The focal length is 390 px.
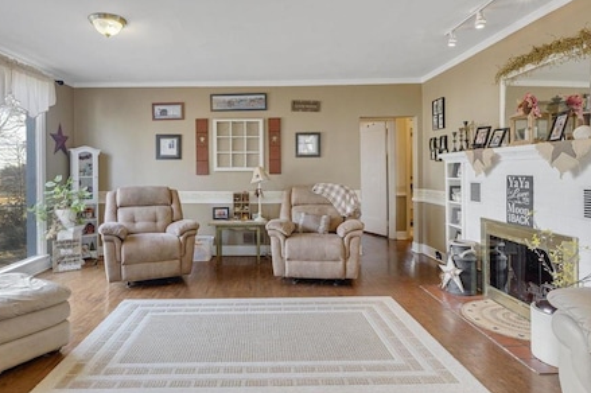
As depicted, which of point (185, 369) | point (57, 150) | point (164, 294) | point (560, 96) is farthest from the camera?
point (57, 150)

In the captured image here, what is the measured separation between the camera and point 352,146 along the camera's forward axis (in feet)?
18.2

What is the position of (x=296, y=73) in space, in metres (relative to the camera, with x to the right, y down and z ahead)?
(0.00, -1.61, 5.04)

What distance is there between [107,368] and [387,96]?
186 inches

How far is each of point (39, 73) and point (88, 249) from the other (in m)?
2.26

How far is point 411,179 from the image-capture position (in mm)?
7094

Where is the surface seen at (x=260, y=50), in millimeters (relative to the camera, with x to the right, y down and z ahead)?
(-380, -1552, 4044)

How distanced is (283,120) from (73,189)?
2.97 metres

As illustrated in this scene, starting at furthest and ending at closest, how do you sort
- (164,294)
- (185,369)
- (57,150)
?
1. (57,150)
2. (164,294)
3. (185,369)

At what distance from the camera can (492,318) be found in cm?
332

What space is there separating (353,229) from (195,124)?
2.75 meters

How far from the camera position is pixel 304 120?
5.52 m

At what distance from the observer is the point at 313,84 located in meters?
5.47

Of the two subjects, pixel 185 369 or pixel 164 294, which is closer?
pixel 185 369

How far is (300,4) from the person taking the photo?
2.96 meters

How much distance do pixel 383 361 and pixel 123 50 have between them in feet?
12.2

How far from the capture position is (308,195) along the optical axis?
479cm

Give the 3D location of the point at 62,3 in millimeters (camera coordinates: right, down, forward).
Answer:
(-1761, -1460, 2728)

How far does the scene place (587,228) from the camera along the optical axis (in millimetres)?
2841

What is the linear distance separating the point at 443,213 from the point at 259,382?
359 centimetres

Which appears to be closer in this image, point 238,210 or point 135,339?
point 135,339

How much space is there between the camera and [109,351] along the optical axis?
2559 mm

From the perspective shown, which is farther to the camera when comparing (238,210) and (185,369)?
(238,210)
